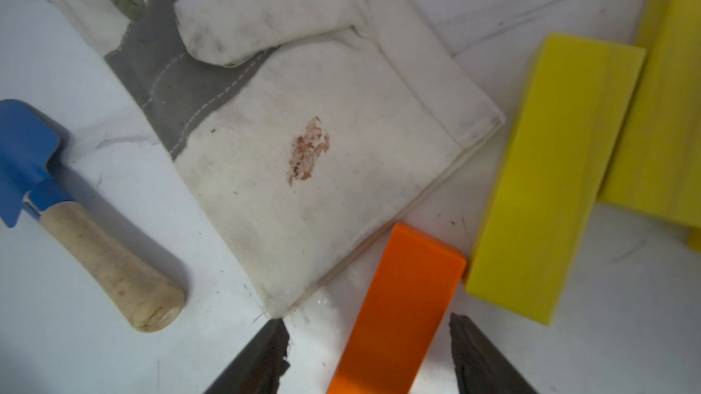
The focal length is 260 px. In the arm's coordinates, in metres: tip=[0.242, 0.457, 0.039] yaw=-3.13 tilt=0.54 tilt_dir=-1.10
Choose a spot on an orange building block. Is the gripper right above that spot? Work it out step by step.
Orange building block: pixel (396, 318)
Where the gripper would land: (373, 321)
Gap right in the image ≈ 0.009 m
Gap up in the image ≈ 0.002 m
Image right, in the arm's axes = (cos(yaw), sin(yaw)) = (cos(-3.13), sin(-3.13)) = (-1.000, -0.012)
Image up, in the arm's axes = (-sin(yaw), cos(yaw)) = (0.012, -1.000)
Move = gap right · image right + gap up · image up = 0.009 · (-1.000, -0.012) + 0.002 · (0.012, -1.000) = (-0.009, -0.002) m
New position = tip + move = (0.242, 0.457) + (-0.009, -0.002) = (0.233, 0.455) m
Distance to move = √((-0.009)² + (-0.002)²) = 0.009 m
Lined up (within 0.02 m)? 0.009 < 0.02, so yes
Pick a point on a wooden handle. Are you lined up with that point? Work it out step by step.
Wooden handle: pixel (108, 267)
Where the gripper would land: (373, 321)
Gap right in the image ≈ -0.142 m
Gap up in the image ≈ 0.011 m
Image right, in the arm's axes = (cos(yaw), sin(yaw)) = (cos(-3.13), sin(-3.13)) = (-1.000, -0.012)
Image up, in the arm's axes = (-sin(yaw), cos(yaw)) = (0.012, -1.000)
Move = gap right · image right + gap up · image up = -0.142 · (-1.000, -0.012) + 0.011 · (0.012, -1.000) = (0.142, -0.009) m
New position = tip + move = (0.242, 0.457) + (0.142, -0.009) = (0.384, 0.448) m
Distance to move = √(0.142² + (-0.009)²) = 0.142 m
Lined up (within 0.02 m)? 0.142 ≥ 0.02, so no
